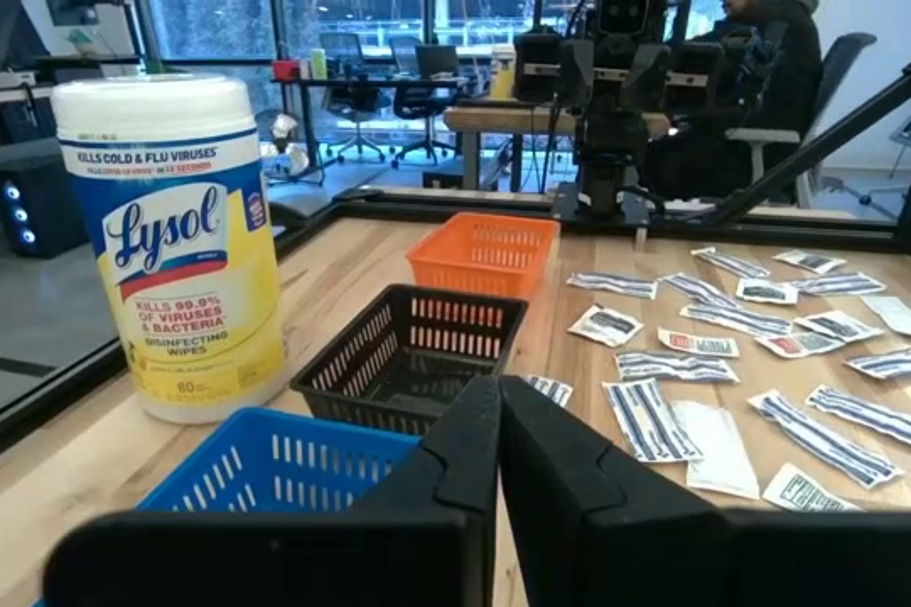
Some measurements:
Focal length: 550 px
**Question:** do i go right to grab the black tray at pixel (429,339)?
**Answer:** nope

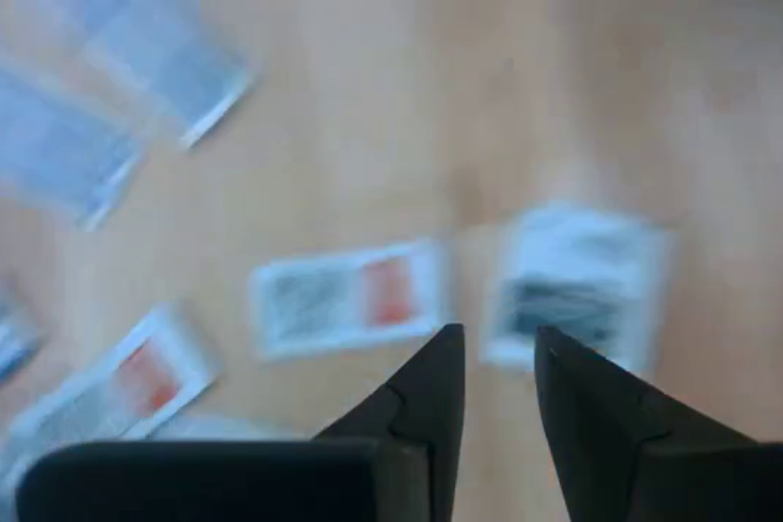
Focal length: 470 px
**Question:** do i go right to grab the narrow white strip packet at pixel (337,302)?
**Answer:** nope

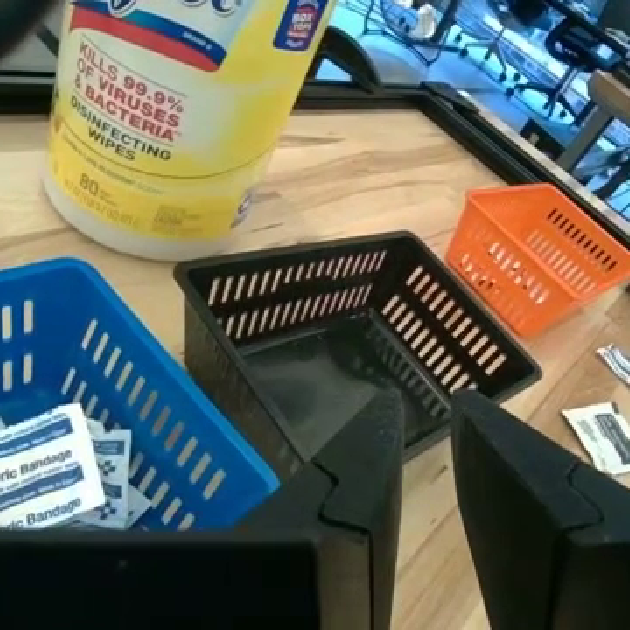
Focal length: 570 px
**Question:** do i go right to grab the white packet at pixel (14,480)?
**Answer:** nope

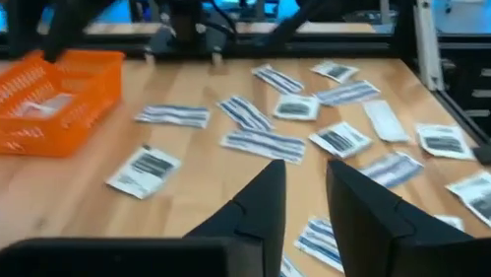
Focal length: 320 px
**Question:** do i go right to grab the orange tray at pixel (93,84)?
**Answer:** nope

